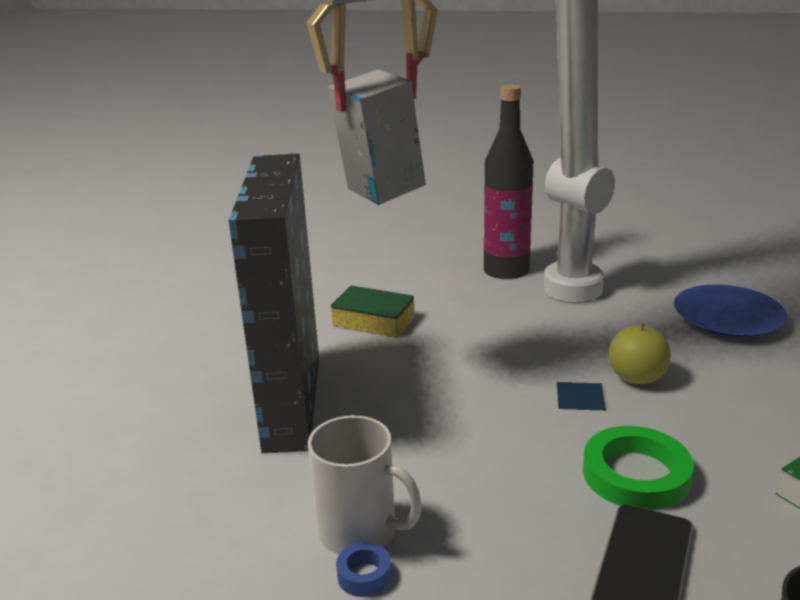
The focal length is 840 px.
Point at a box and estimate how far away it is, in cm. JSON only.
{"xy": [277, 300], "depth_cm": 89.1}
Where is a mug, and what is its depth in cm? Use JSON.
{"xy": [356, 487], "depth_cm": 79.3}
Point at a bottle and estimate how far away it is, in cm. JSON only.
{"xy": [508, 194], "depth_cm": 129.5}
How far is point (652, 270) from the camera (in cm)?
137.1
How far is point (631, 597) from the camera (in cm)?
76.3
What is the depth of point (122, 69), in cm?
291.3
